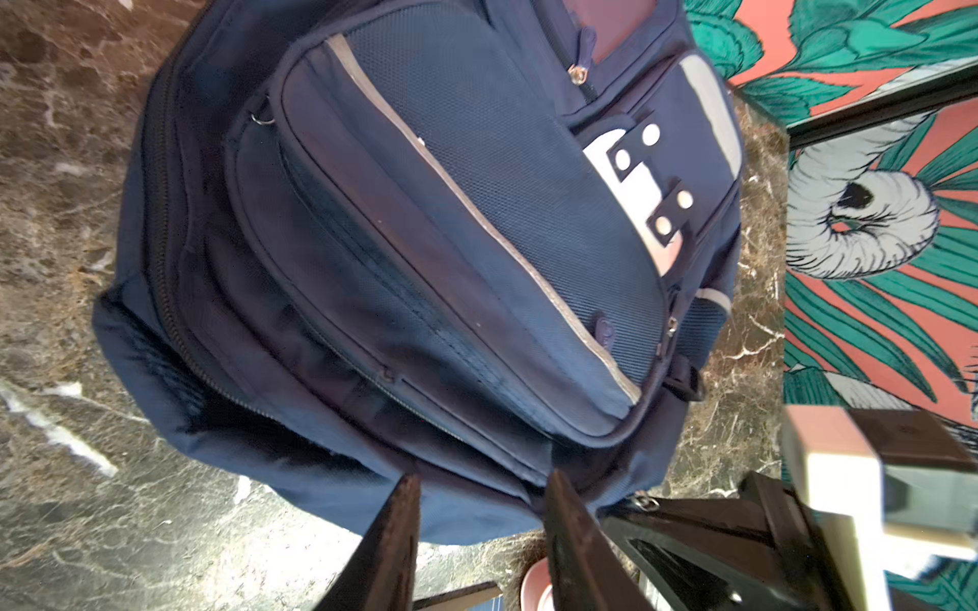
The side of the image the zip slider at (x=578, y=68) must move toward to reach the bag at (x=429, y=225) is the left.
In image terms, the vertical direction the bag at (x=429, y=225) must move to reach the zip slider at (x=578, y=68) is up.
